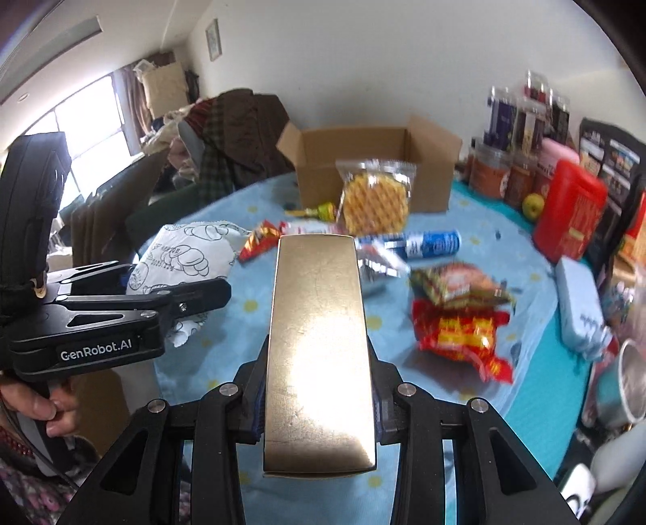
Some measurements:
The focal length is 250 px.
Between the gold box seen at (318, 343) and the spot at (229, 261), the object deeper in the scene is the spot at (229, 261).
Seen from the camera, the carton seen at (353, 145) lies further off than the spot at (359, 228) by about 19.4 centimetres.
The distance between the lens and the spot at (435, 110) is 52.9 centimetres.
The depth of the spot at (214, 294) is 13.8 centimetres.
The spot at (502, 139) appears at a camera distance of 29.0 centimetres.
